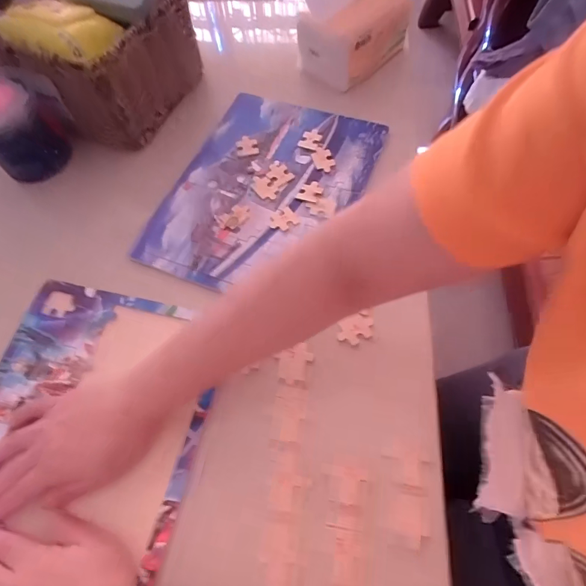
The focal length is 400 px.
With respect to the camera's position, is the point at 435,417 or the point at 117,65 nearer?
the point at 435,417

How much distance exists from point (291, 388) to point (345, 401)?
51 millimetres

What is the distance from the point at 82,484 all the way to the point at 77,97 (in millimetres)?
417

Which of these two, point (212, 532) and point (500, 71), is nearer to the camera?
point (212, 532)

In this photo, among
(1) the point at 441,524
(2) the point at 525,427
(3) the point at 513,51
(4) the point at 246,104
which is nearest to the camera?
(2) the point at 525,427

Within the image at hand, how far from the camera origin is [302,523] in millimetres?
327

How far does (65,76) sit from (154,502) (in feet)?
1.482

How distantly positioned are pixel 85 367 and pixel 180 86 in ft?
1.289

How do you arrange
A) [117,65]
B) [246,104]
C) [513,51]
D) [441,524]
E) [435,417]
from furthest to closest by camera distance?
1. [513,51]
2. [246,104]
3. [117,65]
4. [435,417]
5. [441,524]

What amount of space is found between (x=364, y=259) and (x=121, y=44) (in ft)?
1.280

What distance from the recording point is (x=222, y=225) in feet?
1.521

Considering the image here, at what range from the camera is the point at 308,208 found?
0.468 metres

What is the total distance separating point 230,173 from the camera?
500 mm

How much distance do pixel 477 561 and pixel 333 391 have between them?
0.690 feet

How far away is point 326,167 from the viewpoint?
0.498m

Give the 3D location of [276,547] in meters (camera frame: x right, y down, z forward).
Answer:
(-0.013, 0.201, 0.319)

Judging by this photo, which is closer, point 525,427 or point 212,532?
point 525,427

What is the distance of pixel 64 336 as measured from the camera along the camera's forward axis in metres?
0.410

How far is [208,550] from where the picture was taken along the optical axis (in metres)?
0.318

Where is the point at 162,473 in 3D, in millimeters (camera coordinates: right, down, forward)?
(-110, 153, 342)

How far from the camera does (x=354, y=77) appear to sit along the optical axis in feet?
1.787

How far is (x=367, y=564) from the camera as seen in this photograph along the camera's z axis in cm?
31.1

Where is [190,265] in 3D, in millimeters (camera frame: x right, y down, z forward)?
(-112, -30, 441)
